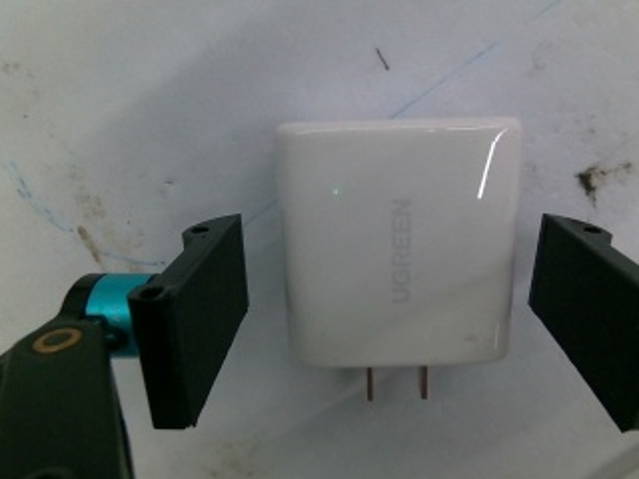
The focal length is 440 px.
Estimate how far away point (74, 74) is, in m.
0.101
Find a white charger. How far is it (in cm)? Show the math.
Location: (400, 186)
Endpoints: (398, 120), (404, 363)
Size in the image = √((404 − 398)² + (363 − 120)²) = 243 px
Physical size ≈ 4.6 cm
Distance = focal length × physical size ÷ size in the image = 440 × 4.6 ÷ 243 = 8.3 cm
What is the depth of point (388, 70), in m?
0.100
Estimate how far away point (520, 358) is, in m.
0.116
